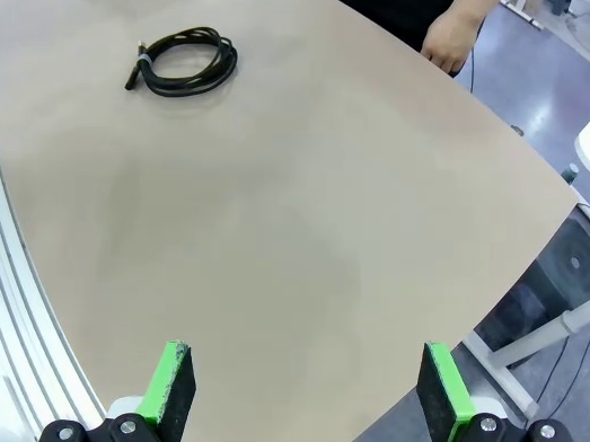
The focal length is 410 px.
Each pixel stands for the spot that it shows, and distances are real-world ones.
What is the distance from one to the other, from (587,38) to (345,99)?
11.149ft

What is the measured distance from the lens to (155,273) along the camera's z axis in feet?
1.228

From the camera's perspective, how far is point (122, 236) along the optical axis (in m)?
0.392

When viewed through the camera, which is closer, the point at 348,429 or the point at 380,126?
the point at 348,429

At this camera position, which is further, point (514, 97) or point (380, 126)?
point (514, 97)

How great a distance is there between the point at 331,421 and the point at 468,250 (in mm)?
227

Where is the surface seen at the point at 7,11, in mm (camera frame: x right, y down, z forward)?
(-621, -471, 651)

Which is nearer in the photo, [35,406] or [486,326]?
[35,406]

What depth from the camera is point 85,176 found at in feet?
1.405

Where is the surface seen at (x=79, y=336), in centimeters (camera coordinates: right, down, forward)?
(-20.2, 10.6, 33.6)

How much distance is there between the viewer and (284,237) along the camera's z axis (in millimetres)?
402

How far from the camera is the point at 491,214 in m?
0.436

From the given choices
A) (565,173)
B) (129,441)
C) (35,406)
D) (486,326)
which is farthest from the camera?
(565,173)

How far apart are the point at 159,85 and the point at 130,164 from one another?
0.392 feet

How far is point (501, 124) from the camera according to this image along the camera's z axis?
518 mm

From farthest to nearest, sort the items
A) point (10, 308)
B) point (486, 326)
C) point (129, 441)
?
point (486, 326)
point (10, 308)
point (129, 441)

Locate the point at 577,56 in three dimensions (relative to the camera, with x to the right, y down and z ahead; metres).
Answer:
(2.043, -1.236, 2.315)

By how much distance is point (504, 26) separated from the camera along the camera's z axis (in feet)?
7.733

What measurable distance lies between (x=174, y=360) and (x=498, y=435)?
9.4 cm

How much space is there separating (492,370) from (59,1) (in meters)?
1.550

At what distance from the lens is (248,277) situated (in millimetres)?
377

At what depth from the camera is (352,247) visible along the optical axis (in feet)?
1.316

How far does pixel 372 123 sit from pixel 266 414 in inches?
13.96
